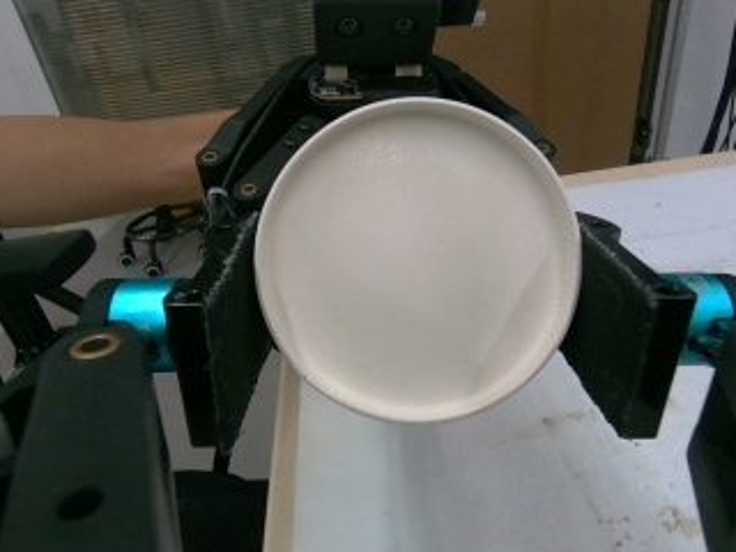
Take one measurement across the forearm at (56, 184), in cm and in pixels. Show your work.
Actual size ≈ 7.6 cm
Opposite edges: (55, 115), (57, 225)
Apparent size = √((57 - 55)² + (225 - 115)²) = 110 px
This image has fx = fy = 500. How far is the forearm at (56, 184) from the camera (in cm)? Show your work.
Depth = focal length · actual size / apparent size = 500 · 7.6 / 110 = 34.5 cm
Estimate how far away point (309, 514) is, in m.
0.248
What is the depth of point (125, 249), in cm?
220.3
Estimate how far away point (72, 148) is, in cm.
32.8
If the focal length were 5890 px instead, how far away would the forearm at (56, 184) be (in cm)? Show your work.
Depth = focal length · actual size / apparent size = 5890 · 7.6 / 110 = 406.9 cm
